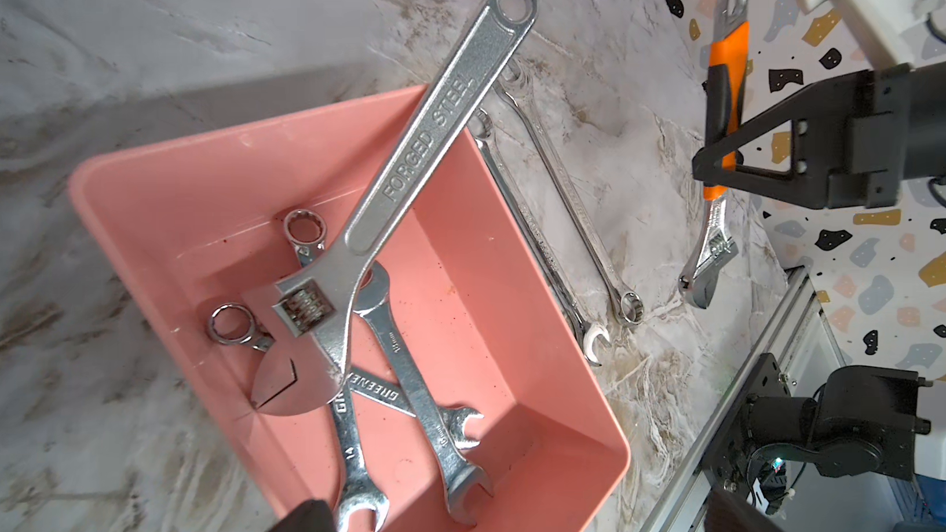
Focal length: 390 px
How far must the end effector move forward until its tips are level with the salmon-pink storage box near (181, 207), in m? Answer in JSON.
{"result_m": 0.101}
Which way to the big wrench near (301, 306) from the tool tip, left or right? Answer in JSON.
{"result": "left"}
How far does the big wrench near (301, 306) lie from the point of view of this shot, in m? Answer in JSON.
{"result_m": 0.195}
